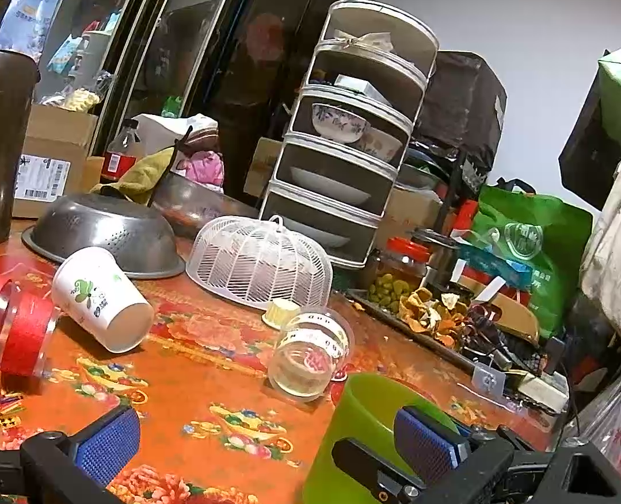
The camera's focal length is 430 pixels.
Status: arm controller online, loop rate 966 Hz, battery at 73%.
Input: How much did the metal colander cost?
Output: I can't tell its price from here.
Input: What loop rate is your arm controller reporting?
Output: The arm controller is reporting a loop rate of 966 Hz.
Input: How far do you reckon the spot at (x=558, y=121) is from the green cup @ (x=330, y=487)?
Output: 149.6 cm
Input: I'd like the distance from the camera to the steel colander @ (x=105, y=236).
Output: 50.7 cm
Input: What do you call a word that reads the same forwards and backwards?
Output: A palindrome.
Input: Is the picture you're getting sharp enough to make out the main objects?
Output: Yes, the main objects are clear enough to recognise, though fine details look a little soft.
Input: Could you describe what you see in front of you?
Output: I see a cluttered table with a bright orange patterned covering, holding several cups, an upturned metal colander and a white mesh dome. Behind them stand a tiered rack with dishes, a jar with a red lid, a green bag and some cardboard boxes. My gripper's two jaws are at the bottom, around a green cup.
